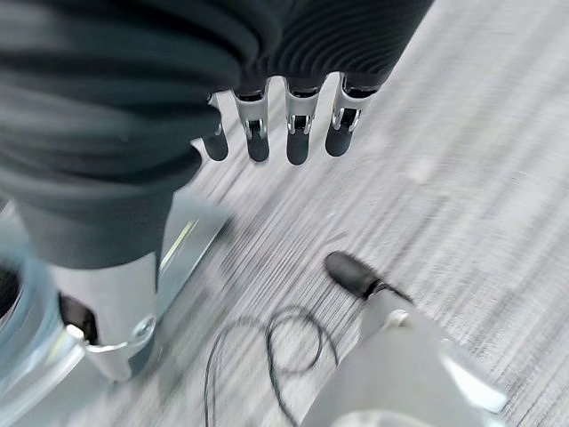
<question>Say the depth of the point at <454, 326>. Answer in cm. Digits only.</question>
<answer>56.0</answer>
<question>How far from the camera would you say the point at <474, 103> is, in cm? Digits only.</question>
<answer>61.5</answer>
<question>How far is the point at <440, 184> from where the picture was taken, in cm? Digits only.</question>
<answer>60.4</answer>
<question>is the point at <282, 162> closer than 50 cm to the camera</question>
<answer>no</answer>
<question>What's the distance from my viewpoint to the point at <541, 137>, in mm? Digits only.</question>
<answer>572</answer>
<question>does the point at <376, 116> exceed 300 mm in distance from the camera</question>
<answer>yes</answer>
